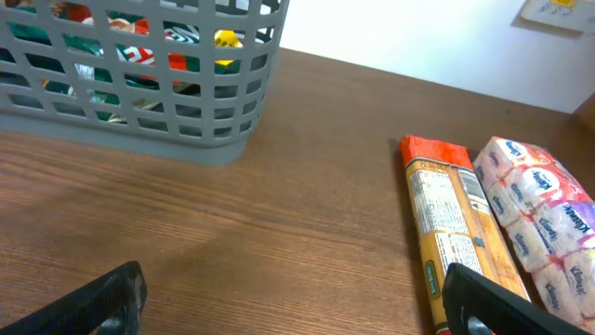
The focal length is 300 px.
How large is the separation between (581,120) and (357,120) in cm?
50.0

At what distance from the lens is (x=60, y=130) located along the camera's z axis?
0.30 metres

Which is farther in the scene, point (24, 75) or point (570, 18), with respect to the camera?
point (570, 18)

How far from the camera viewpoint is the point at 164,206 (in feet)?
0.90

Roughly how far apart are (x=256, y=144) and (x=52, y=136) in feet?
0.68

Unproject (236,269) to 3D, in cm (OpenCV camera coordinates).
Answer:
(-4.7, 8.3, 24.4)

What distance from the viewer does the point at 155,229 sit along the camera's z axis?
0.26 meters

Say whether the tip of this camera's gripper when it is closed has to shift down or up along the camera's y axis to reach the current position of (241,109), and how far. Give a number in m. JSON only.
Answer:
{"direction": "up", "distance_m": 0.084}

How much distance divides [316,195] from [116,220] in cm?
18.6

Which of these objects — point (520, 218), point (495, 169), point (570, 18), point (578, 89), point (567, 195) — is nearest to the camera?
point (567, 195)

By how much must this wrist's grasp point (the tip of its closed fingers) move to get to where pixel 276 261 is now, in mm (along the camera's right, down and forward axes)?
(-15, 46, 161)

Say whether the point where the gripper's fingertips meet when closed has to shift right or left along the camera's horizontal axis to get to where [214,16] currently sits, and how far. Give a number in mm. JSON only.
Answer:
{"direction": "left", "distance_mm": 51}

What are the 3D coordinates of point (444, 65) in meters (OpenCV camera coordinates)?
(0.287, -0.193, 0.573)

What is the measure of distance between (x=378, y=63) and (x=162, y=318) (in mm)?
548

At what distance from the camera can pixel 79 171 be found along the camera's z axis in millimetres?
284

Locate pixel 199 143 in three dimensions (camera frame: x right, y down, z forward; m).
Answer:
(-0.091, -0.021, 0.286)

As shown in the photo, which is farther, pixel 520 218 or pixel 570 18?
pixel 570 18

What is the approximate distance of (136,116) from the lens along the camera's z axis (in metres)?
0.26

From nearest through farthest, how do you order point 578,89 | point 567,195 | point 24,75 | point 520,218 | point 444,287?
point 444,287
point 24,75
point 567,195
point 520,218
point 578,89

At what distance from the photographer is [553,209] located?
28.6 centimetres

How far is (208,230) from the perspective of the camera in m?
0.27

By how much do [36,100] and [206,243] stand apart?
0.20 meters

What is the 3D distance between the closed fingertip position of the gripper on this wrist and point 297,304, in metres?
0.15

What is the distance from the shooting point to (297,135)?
38.8 centimetres

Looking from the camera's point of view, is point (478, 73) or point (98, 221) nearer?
point (98, 221)

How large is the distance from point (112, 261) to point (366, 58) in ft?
1.74

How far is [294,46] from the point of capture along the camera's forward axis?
1.905ft
